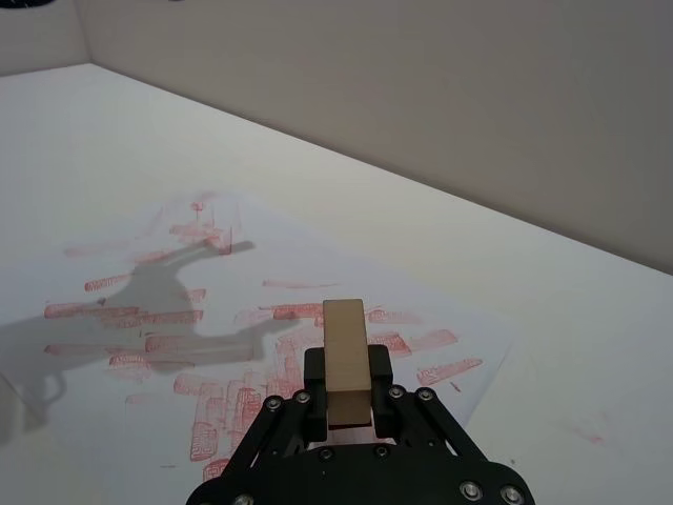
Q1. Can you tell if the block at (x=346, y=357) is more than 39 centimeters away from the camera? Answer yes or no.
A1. No

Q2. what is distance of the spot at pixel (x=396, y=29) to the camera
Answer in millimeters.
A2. Close to 378 millimeters.

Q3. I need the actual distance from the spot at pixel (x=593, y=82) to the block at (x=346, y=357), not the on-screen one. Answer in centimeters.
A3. I'd say 29.9 centimeters.

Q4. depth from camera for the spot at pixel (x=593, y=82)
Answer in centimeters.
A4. Roughly 31.2 centimeters from the viewpoint.

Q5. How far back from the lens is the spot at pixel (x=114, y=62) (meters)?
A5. Maybe 0.642 meters.

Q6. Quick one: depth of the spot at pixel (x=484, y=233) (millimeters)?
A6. 355 millimeters from the camera.

